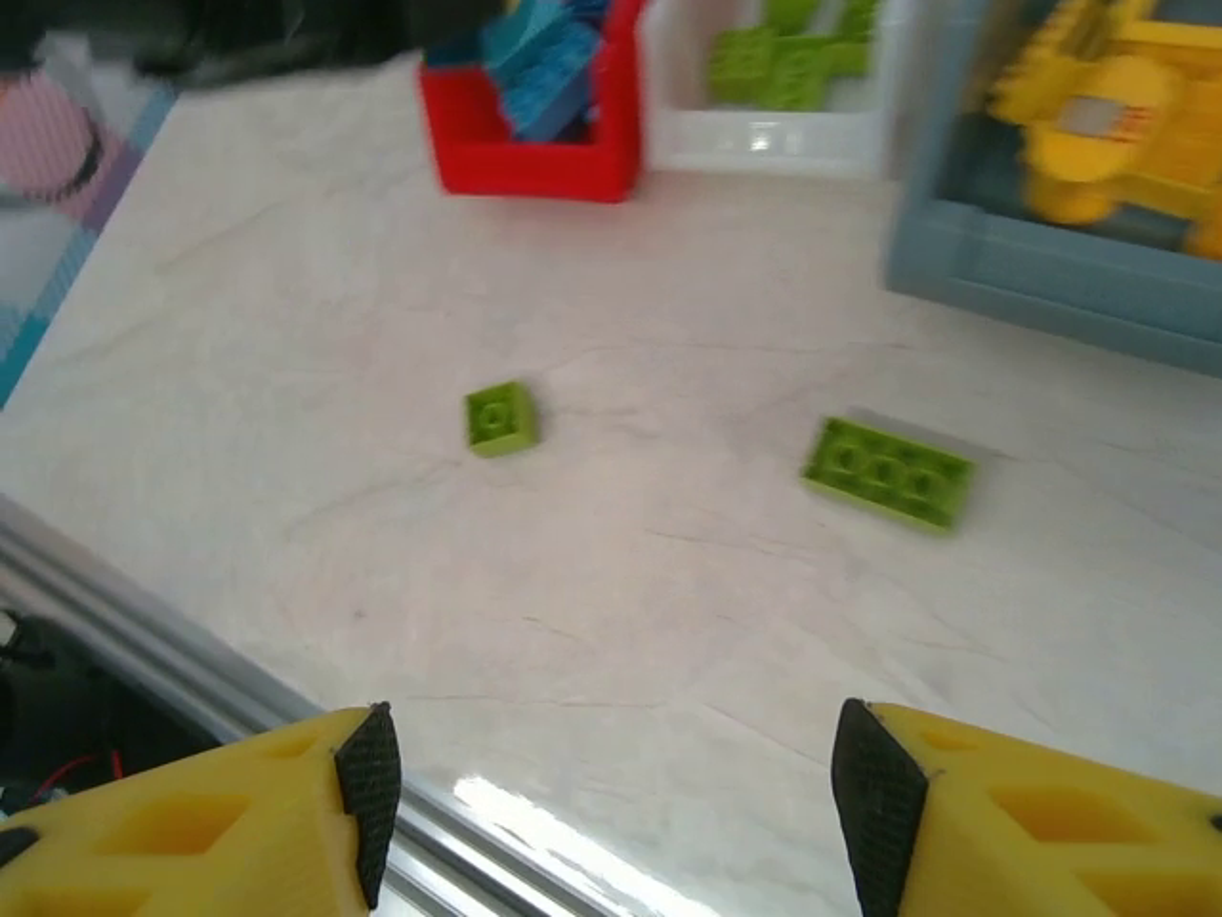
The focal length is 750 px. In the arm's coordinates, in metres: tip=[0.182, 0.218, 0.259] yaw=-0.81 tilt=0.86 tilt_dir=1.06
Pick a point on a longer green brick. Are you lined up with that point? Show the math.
Longer green brick: pixel (888, 472)
Where the gripper would land if it went straight down: (811, 736)
Gap right in the picture ≈ 0.044 m
Gap up in the picture ≈ 0.104 m
Picture right, in the arm's axes = (cos(yaw), sin(yaw)) = (cos(-0.81), sin(-0.81)) = (0.689, -0.724)
Picture up, in the arm's axes = (-sin(yaw), cos(yaw)) = (0.724, 0.689)
Move = gap right · picture right + gap up · picture up = 0.044 · (0.689, -0.724) + 0.104 · (0.724, 0.689) = (0.106, 0.040) m
Target = tip + move = (0.182, 0.218) + (0.106, 0.040) = (0.288, 0.258) m
Distance to move = √(0.106² + 0.040²) = 0.113 m
Lined up (within 0.02 m)? 0.113 ≥ 0.02, so no
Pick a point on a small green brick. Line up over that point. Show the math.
Small green brick: pixel (501, 417)
Where the gripper would land if it went straight down: (811, 736)
Gap right in the picture ≈ -0.143 m
Gap up in the picture ≈ 0.162 m
Picture right, in the arm's axes = (cos(yaw), sin(yaw)) = (cos(-0.81), sin(-0.81)) = (0.689, -0.724)
Picture up, in the arm's axes = (-sin(yaw), cos(yaw)) = (0.724, 0.689)
Move = gap right · picture right + gap up · picture up = -0.143 · (0.689, -0.724) + 0.162 · (0.724, 0.689) = (0.019, 0.215) m
Target = tip + move = (0.182, 0.218) + (0.019, 0.215) = (0.201, 0.433) m
Distance to move = √(0.019² + 0.215²) = 0.216 m
Already lined up (within 0.02 m)? 0.216 ≥ 0.02, so no
